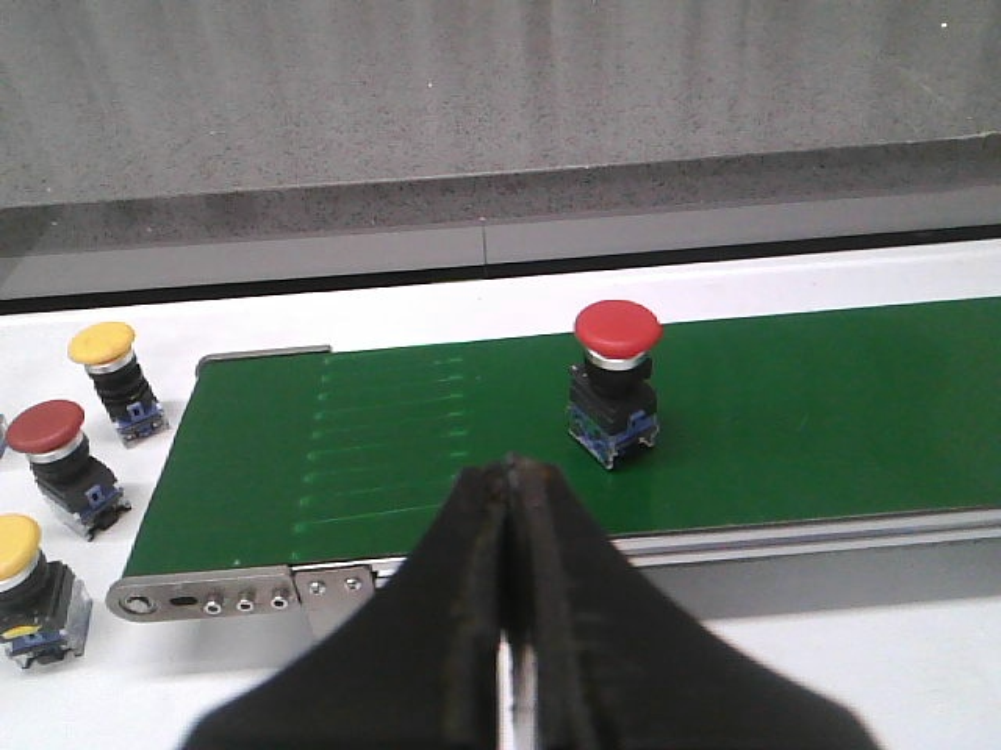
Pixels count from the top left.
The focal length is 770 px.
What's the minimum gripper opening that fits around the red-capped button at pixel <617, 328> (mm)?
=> ~38 millimeters
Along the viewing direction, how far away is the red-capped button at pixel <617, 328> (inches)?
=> ~13.5 inches
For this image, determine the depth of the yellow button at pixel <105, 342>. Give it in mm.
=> ~462 millimeters
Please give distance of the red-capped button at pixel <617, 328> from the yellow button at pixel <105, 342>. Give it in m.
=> ~0.312 meters
